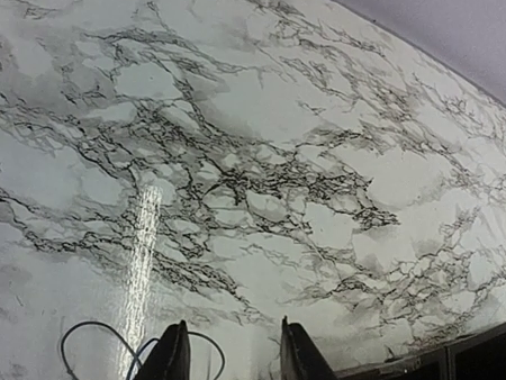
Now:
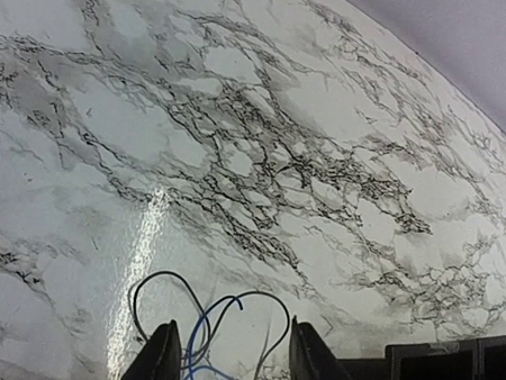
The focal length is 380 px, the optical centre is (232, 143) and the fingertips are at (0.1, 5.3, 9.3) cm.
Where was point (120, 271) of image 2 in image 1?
[47, 324]
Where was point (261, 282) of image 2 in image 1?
[196, 314]
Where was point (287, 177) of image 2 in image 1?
[217, 196]
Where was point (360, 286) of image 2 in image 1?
[314, 298]
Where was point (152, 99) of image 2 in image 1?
[60, 140]
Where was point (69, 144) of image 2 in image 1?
out of view
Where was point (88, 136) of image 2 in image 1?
out of view
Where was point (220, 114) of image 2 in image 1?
[136, 141]
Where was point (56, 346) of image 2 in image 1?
out of view
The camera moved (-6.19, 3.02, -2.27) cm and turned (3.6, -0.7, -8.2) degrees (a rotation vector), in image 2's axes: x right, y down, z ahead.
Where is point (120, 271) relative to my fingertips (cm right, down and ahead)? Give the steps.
Match in image 1: (47, 324)
Lens distortion: too large to triangulate
Estimated depth ~ 22.1 cm
Right of the camera ~ -6.9 cm
Down from the camera ~ 8.0 cm
Offset = (right, down, depth) - fingertips = (-6.9, 8.0, 22.1) - (0.1, 5.3, 9.3) = (-7.0, 2.7, 12.8) cm
Is that point where the fingertips would close? no
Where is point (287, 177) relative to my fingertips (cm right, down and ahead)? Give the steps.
Match in image 1: (217, 196)
Lens distortion: small
Corrected for the turn = (217, 196) rotated by (-3.6, 0.7, 8.2) degrees = (212, 218)
Disparity in x = 212 - 287 = -75 px
Pixels from centre = 212 - 232 = -20 px
Depth = (focal length * move right - pixels from centre * move ahead) / disparity = (380 * (-6.19) - (-20) * (-2.27)) / (-75) = (-2352.2 - 45.4) / (-75) = -2397.6 / (-75) = 32.0 cm
Right of the camera = (x - centre x) * depth / focal length = (287 - 232) * 32.0 / 380 = 4.6 cm
Down from the camera = (y - centre y) * depth / focal length = (177 - 143) * 32.0 / 380 = 2.9 cm
Offset = (right, down, depth) - fingertips = (4.6, 2.9, 32.0) - (0.1, 5.3, 9.3) = (4.5, -2.4, 22.7) cm
Is that point where the fingertips would close? no
